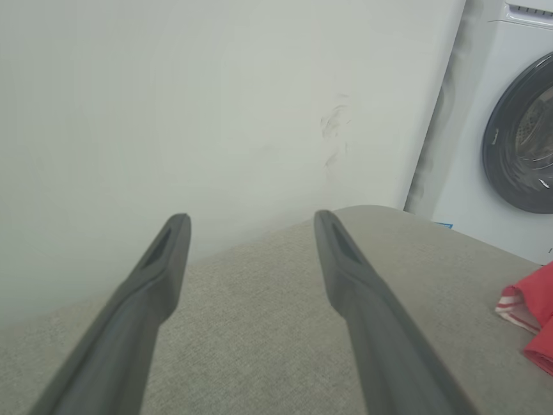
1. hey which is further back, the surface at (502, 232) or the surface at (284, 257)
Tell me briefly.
I'd go with the surface at (502, 232).
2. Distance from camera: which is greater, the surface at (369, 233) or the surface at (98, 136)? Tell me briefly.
The surface at (369, 233) sits farther back.
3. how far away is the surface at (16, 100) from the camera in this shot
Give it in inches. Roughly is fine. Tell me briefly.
Its depth is about 12 inches.
